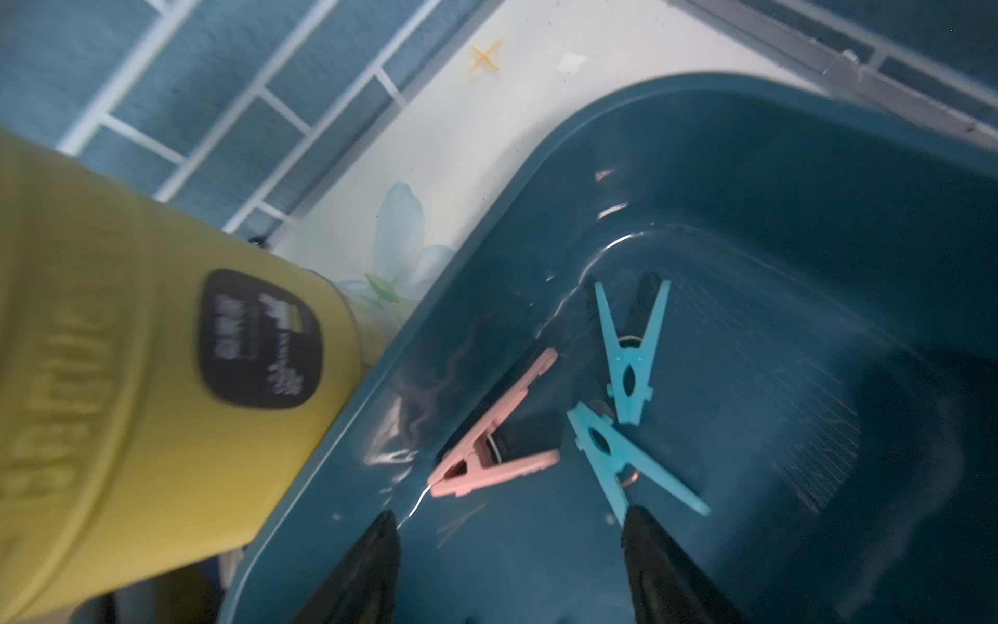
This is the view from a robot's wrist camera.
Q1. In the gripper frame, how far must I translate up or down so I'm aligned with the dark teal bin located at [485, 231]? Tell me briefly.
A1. Estimate: 0.062 m up.

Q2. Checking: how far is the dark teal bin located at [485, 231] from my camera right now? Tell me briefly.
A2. 0.113 m, roughly.

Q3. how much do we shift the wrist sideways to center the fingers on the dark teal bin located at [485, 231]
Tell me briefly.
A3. Maybe 0.007 m left.

